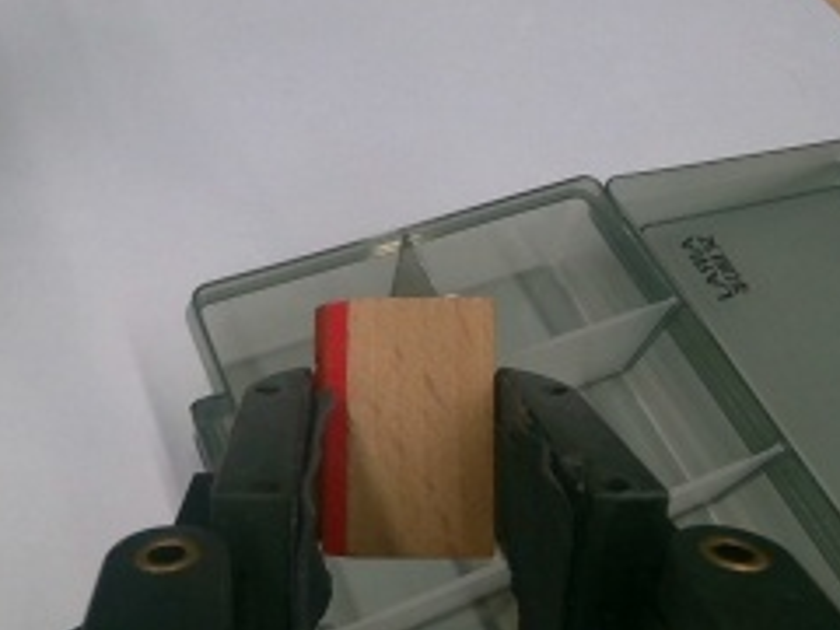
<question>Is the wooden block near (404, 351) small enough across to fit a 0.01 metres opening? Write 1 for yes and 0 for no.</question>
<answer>0</answer>
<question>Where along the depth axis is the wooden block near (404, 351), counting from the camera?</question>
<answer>90 millimetres</answer>
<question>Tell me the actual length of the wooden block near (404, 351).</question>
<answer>31 millimetres</answer>
